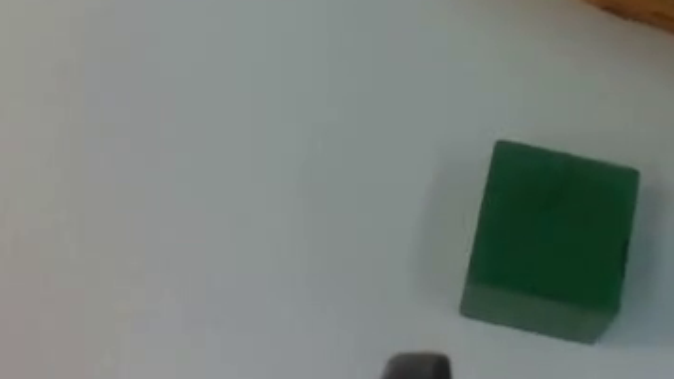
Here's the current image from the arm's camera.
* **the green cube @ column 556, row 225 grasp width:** 46 mm.
